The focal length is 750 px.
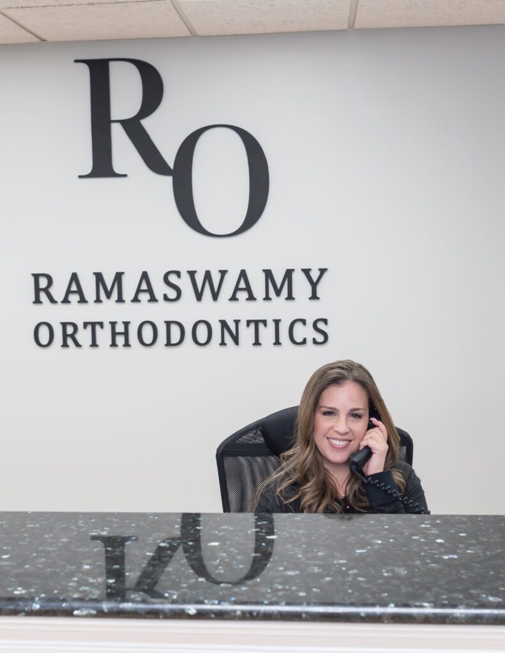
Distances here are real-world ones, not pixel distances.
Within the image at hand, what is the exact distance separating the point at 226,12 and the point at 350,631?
2.99 meters

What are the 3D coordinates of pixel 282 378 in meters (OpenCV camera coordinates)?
(0.15, 0.26, 3.73)

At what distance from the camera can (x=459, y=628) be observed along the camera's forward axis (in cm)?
84

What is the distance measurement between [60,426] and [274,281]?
133 centimetres

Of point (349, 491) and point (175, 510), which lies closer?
point (349, 491)

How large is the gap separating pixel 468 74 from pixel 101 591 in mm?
3317

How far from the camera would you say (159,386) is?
3.79 metres

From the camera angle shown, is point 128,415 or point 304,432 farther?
point 128,415

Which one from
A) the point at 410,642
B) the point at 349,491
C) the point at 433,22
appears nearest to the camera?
the point at 410,642

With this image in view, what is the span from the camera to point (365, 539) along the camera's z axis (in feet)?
3.52

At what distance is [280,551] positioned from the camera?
1.02 meters

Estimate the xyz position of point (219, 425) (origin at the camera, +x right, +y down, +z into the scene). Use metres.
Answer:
(-0.17, 0.50, 3.78)

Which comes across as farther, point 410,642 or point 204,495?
point 204,495

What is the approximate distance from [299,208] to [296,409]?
1.49 metres

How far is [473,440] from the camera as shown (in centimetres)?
369

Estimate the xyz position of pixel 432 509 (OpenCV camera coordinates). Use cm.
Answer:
(89, 91, 372)

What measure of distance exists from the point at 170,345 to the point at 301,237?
0.85m

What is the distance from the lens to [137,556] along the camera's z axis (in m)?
1.00

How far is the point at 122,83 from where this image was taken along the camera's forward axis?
370 cm

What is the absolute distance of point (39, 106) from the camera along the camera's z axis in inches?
148

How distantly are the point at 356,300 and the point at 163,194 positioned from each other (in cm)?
109

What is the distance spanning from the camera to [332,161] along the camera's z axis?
12.0ft

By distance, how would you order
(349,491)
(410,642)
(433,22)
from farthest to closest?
(433,22) > (349,491) > (410,642)
